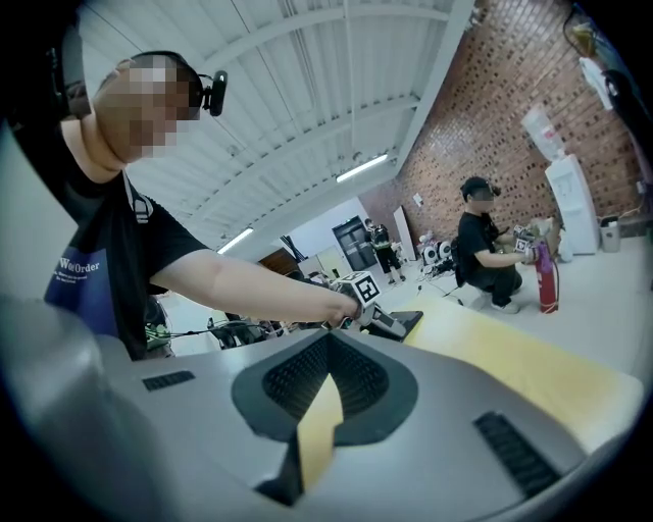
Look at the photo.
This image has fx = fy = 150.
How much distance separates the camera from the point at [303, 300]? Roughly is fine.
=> 30 centimeters
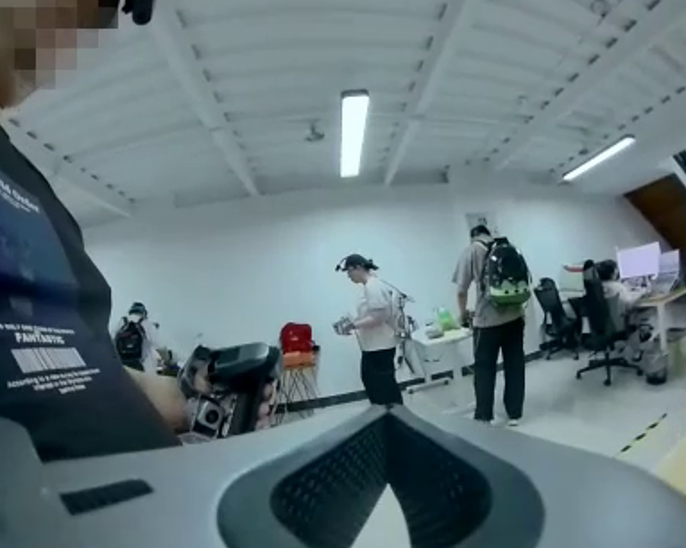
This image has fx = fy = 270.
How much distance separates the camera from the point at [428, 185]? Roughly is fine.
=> 368 centimeters
